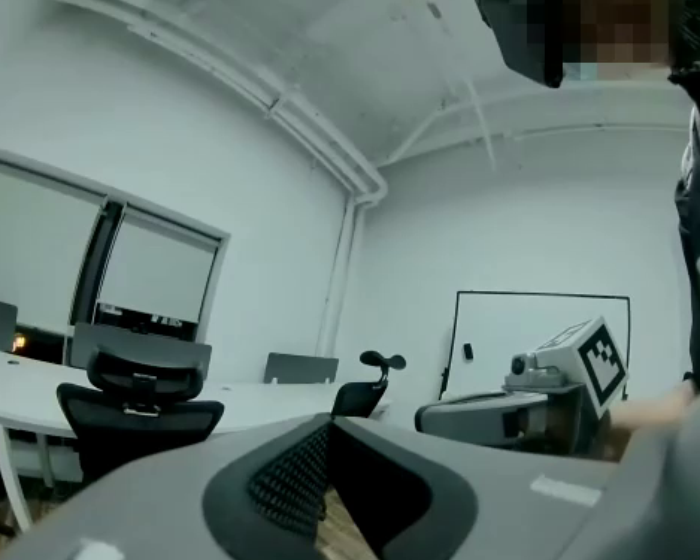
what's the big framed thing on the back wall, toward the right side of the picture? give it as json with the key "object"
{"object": "whiteboard"}
Which is further off, pixel (494, 359) or pixel (352, 311)?
Out of pixel (494, 359) and pixel (352, 311), the one further from the camera is pixel (352, 311).
Give the depth of the whiteboard located at (511, 332) relative to the camera.
Measured from the camera, the whiteboard located at (511, 332) is 1.41 metres away.
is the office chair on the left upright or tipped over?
it's standing upright.
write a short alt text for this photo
a wide-angle view from a gripper in a white-walled office with desks, black chairs and a cube with a black and white marker on it.
what depth is pixel (296, 106) at
From where the picture was taken, pixel (296, 106) is about 1.67 metres away.
